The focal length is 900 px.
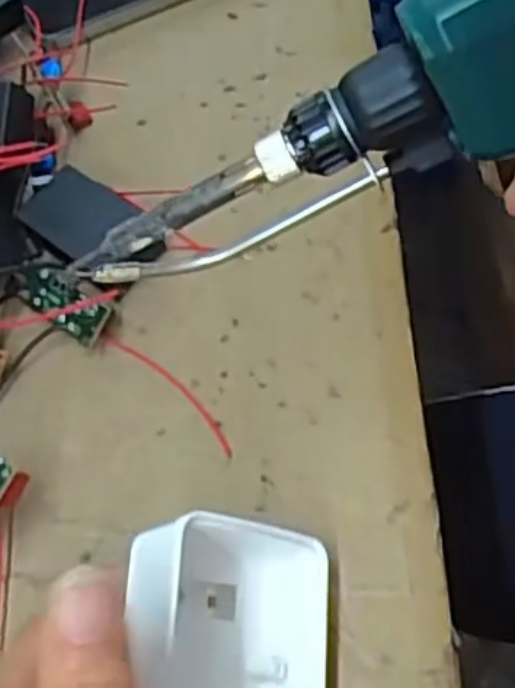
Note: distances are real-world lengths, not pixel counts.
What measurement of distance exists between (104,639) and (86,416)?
126mm

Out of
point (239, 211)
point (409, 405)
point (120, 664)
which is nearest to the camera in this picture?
point (120, 664)

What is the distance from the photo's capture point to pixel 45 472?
315 millimetres

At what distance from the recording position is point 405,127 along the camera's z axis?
20.9cm

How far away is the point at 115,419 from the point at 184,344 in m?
0.035

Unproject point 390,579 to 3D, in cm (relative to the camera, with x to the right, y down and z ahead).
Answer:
(4.1, 7.1, 28.4)

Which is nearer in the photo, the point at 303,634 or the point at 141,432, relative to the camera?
the point at 303,634

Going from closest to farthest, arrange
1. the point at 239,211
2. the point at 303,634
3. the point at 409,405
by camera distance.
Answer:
the point at 303,634
the point at 409,405
the point at 239,211

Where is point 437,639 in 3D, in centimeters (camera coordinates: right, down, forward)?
(5.3, 8.6, 27.7)

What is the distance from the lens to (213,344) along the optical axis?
0.324m

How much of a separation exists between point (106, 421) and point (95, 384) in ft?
0.047

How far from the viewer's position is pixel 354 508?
294 mm

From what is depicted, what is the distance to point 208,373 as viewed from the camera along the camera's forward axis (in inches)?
12.61

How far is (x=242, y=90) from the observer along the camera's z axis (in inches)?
14.45

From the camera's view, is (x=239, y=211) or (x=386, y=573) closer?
(x=386, y=573)

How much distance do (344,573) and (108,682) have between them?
10.4 centimetres

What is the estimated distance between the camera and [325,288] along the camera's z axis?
325 millimetres

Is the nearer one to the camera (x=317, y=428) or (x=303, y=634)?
(x=303, y=634)

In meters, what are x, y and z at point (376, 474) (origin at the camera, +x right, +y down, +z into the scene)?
(0.039, 0.041, 0.297)

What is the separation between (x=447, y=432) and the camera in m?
0.495

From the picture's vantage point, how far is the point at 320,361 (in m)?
0.315

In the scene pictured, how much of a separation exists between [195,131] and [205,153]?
1.3 centimetres
